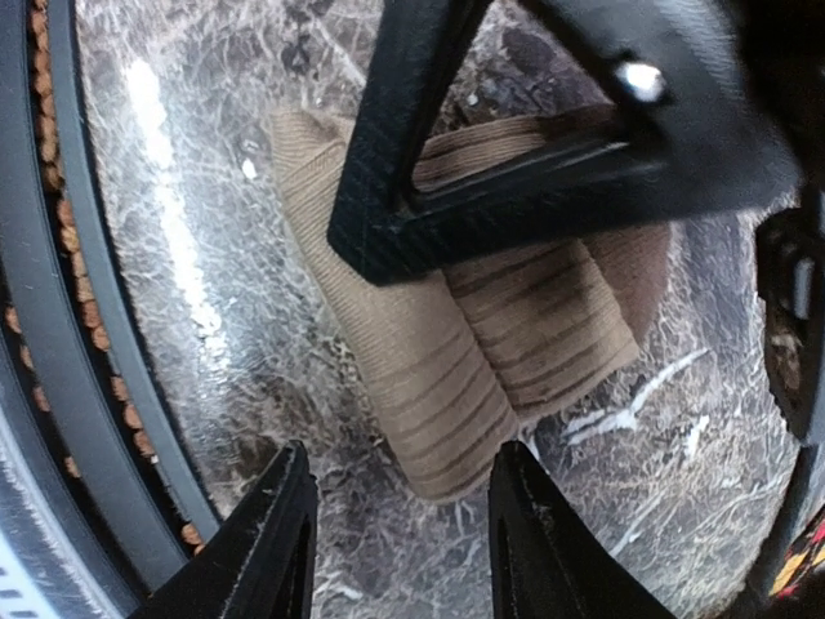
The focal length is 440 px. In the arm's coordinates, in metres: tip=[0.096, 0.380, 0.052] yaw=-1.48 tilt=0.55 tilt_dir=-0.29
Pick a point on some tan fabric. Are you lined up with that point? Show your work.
Tan fabric: pixel (471, 348)
Where the gripper would land: (389, 437)
Error right in the picture ≈ 0.019 m
Error up in the picture ≈ 0.019 m
Picture right, in the arm's axes = (cos(yaw), sin(yaw)) = (cos(-1.48), sin(-1.48)) = (0.091, -0.996)
Picture up, in the arm's axes = (-sin(yaw), cos(yaw)) = (0.996, 0.091)
Move = error right × picture right + error up × picture up = 0.019 × (0.091, -0.996) + 0.019 × (0.996, 0.091) = (0.021, -0.017) m
Goal = tip + move = (0.096, 0.380) + (0.021, -0.017) = (0.117, 0.363) m
Length of the move = √(0.021² + (-0.017)²) = 0.027 m
Lined up (within 0.02 m)? 0.027 ≥ 0.02, so no
